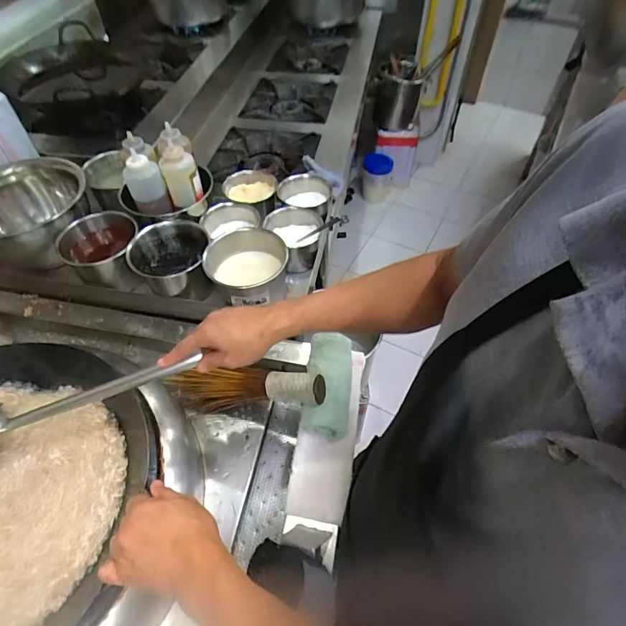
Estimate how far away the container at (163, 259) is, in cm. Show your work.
Edges: (125, 258), (203, 258)
Actual size across the line of sight ≈ 15.2 cm
Size in the image = 203 - 125 = 78 px
Focal length ≈ 400 px
Depth = focal length × actual size / size in the image = 400 × 15.2 / 78 = 77.9 cm
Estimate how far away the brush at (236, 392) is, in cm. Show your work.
Edges: (171, 390), (325, 384)
Actual size across the line of sight ≈ 27.6 cm
Size in the image = √((325 - 171)² + (390 - 384)²) = 154 px
Depth = focal length × actual size / size in the image = 400 × 27.6 / 154 = 71.7 cm
